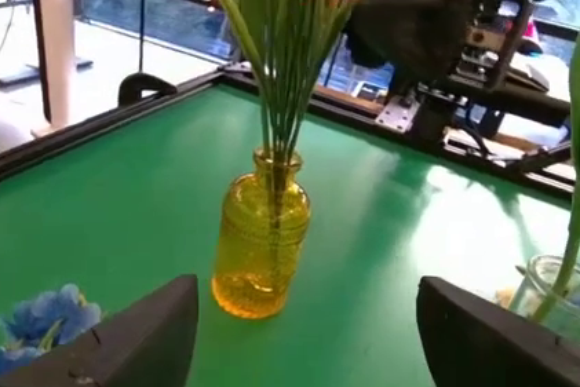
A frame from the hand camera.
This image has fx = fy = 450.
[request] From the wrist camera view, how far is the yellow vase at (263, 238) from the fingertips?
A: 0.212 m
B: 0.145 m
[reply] A
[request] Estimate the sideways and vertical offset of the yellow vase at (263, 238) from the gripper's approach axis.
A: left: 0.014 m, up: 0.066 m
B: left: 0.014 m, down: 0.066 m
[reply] B
